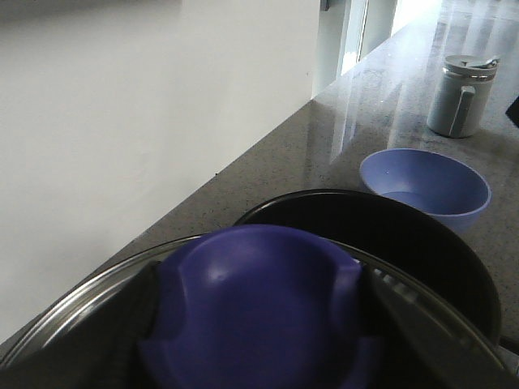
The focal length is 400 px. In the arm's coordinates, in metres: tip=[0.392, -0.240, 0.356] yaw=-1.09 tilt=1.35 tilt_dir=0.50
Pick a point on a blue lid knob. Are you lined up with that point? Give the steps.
Blue lid knob: at (255, 312)
Where the gripper would land, going straight down: (258, 291)
Offset right in the image ≈ 0.000 m
Offset up in the image ≈ -0.016 m
Image right, in the arm's axes = (cos(yaw), sin(yaw)) = (cos(-1.09), sin(-1.09)) = (0.462, -0.887)
Image up, in the arm's axes = (-sin(yaw), cos(yaw)) = (0.887, 0.462)
Move = offset right × image right + offset up × image up = 0.000 × (0.462, -0.887) + (-0.016) × (0.887, 0.462) = (-0.014, -0.007) m
New position = tip + move = (0.392, -0.240) + (-0.014, -0.007) = (0.378, -0.247) m
Length of the move = √((-0.014)² + (-0.007)²) = 0.016 m
Lined up (within 0.02 m)? 0.016 < 0.02, so yes
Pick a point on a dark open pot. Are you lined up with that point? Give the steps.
Dark open pot: at (382, 235)
Where the gripper would land, going straight down: (258, 291)
Offset right in the image ≈ 0.100 m
Offset up in the image ≈ 0.172 m
Image right, in the arm's axes = (cos(yaw), sin(yaw)) = (cos(-1.09), sin(-1.09)) = (0.462, -0.887)
Image up, in the arm's axes = (-sin(yaw), cos(yaw)) = (0.887, 0.462)
Move = offset right × image right + offset up × image up = 0.100 × (0.462, -0.887) + 0.172 × (0.887, 0.462) = (0.199, -0.009) m
New position = tip + move = (0.392, -0.240) + (0.199, -0.009) = (0.591, -0.249) m
Length of the move = √(0.199² + (-0.009)²) = 0.199 m
Lined up (within 0.02 m)? 0.199 ≥ 0.02, so no
